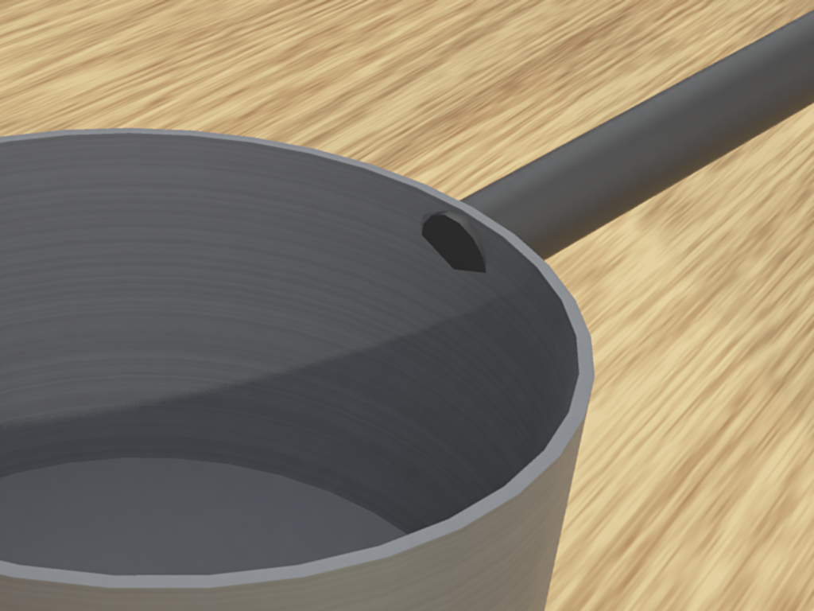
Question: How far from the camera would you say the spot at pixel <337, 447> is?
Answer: about 431 millimetres

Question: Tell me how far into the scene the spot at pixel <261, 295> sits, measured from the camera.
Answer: about 419 millimetres

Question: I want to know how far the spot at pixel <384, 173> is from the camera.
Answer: about 394 millimetres

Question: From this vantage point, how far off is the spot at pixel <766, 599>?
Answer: about 423 millimetres

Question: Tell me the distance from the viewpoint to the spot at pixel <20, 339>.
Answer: about 414 millimetres

